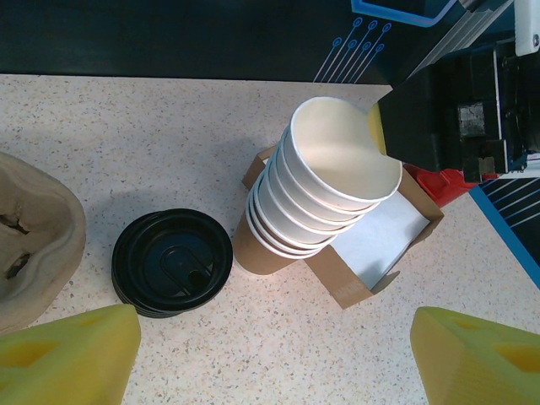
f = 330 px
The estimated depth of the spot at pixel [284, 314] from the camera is 0.359 m.
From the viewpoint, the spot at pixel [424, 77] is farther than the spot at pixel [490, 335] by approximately 0.103 m.
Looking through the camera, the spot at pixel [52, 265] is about 0.213 m away.
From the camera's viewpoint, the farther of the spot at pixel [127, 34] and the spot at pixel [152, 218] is the spot at pixel [127, 34].
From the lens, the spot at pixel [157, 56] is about 0.442 m away.
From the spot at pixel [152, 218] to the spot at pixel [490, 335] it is 0.265 m.
